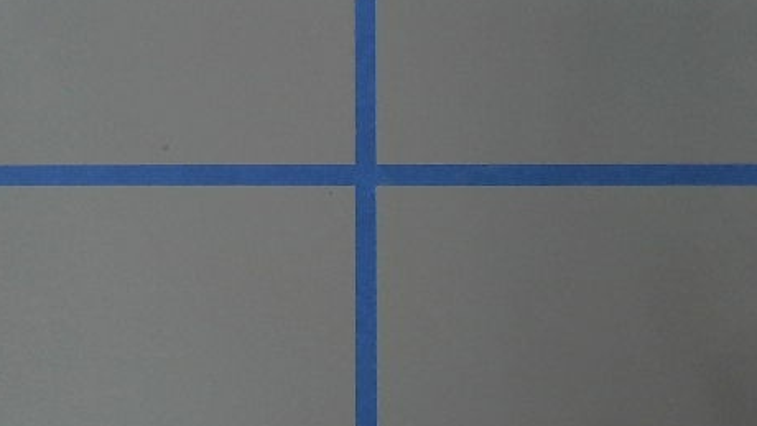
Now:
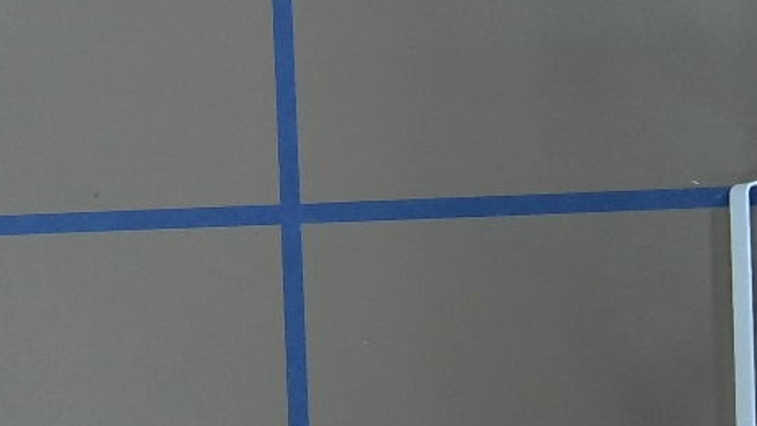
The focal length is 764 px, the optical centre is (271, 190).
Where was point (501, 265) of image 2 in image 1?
[585, 237]
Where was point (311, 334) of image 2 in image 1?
[383, 300]
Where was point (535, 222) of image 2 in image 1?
[624, 194]
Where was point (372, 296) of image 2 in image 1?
[448, 264]
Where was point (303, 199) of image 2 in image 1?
[380, 160]
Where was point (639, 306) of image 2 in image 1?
[730, 286]
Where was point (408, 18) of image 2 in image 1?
out of view
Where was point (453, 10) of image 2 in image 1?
out of view
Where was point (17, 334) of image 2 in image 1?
[79, 288]
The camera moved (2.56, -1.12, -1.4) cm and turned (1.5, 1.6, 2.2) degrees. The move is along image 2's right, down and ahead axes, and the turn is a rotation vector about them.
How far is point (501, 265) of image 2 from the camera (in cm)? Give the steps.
In image 1: (585, 237)
Lens distortion: small
Corrected for the turn = (585, 237) rotated by (-1.5, -1.6, -2.2) degrees = (563, 245)
Disparity in x = 563 − 501 = 62 px
Pixels from centre = 563 − 271 = 292 px
Depth = (focal length × move right − pixels from centre × move ahead) ÷ disparity = (764 × 2.56 − 292 × (-1.4)) ÷ 62 = (1955.84 − (-408.8)) ÷ 62 = 2364.64 ÷ 62 = 38.1 cm
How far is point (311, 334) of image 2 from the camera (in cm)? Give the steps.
In image 1: (383, 300)
Lens distortion: small
Corrected for the turn = (383, 300) rotated by (-1.5, -1.6, -2.2) degrees = (366, 316)
Disparity in x = 366 − 311 = 55 px
Pixels from centre = 366 − 271 = 95 px
Depth = (focal length × move right − pixels from centre × move ahead) ÷ disparity = (764 × 2.56 − 95 × (-1.4)) ÷ 55 = (1955.84 − (-133)) ÷ 55 = 2088.84 ÷ 55 = 38.0 cm
